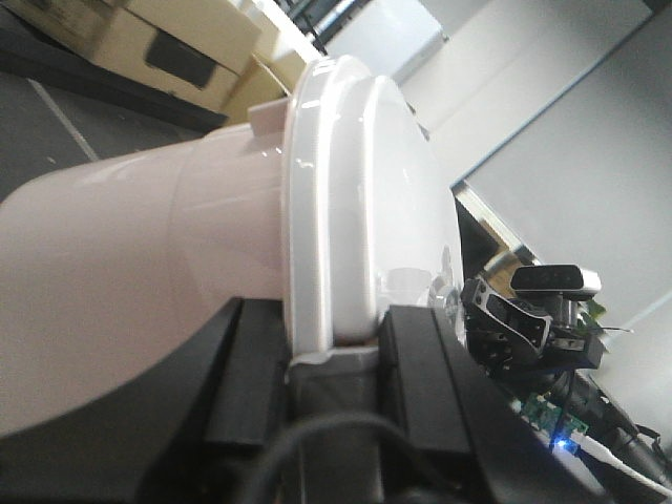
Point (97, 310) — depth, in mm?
155 mm
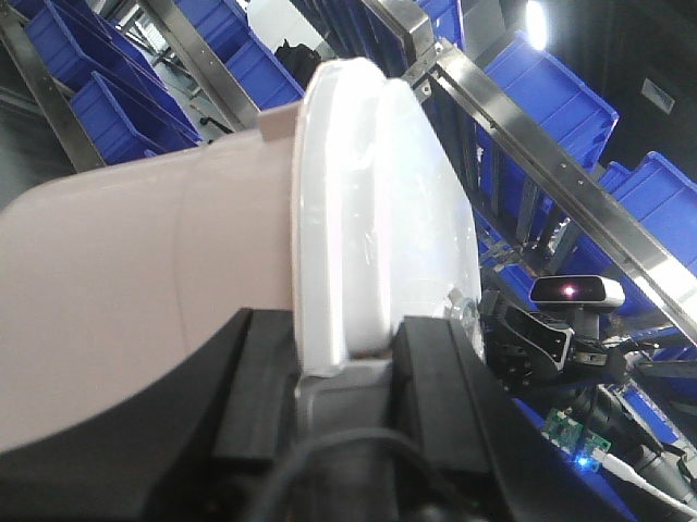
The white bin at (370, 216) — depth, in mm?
111 mm
